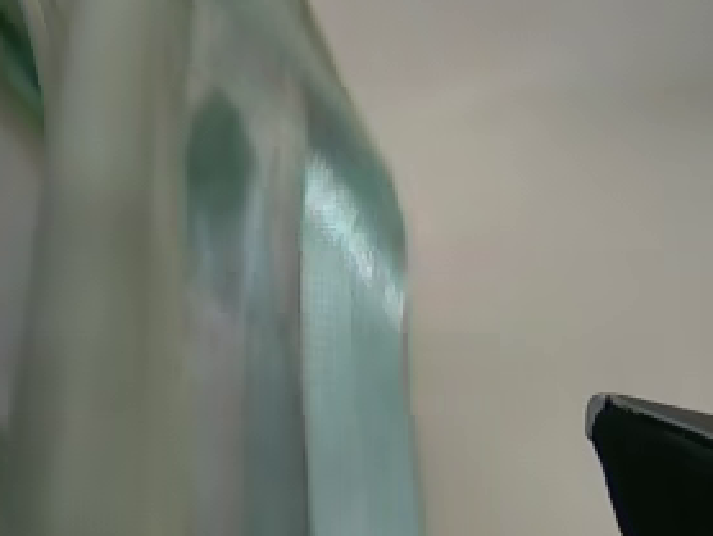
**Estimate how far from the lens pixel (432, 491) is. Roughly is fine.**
25 cm.

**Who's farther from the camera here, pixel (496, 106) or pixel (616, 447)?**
Pixel (496, 106).

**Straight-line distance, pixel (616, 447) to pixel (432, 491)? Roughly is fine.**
15 cm.

